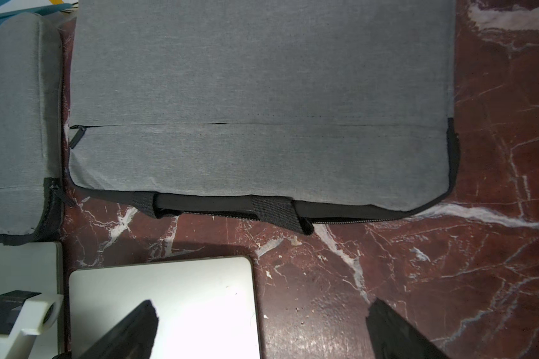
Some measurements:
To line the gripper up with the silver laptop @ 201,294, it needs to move 0.07 m to the left.
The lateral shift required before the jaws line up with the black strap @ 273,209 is 0.01 m to the right.
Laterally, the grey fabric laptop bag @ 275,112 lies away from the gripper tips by 0.01 m to the right.
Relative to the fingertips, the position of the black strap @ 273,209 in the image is higher.
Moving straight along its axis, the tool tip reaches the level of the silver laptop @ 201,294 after 0.10 m.
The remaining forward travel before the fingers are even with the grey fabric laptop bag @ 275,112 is 0.14 m.
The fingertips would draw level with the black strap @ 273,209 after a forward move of 0.09 m.
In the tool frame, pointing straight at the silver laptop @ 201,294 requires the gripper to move down.
